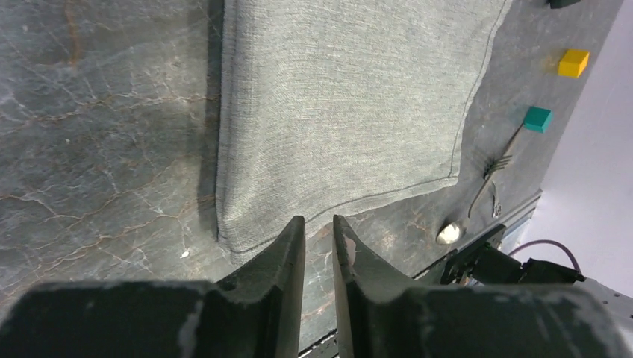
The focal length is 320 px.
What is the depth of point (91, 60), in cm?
11.7
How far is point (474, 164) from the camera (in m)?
0.40
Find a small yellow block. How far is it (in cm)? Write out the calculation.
Pixel: (572, 63)
Edges: (571, 76), (575, 49)
Span in pixels = sqrt((575 - 571)^2 + (76 - 49)^2) = 27 px
Actual span ≈ 3.6 cm
Distance = focal length * actual span / span in pixels = 320 * 3.6 / 27 = 42.7 cm
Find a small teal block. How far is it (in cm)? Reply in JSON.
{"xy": [539, 115], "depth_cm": 43.9}
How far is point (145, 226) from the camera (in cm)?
15.6
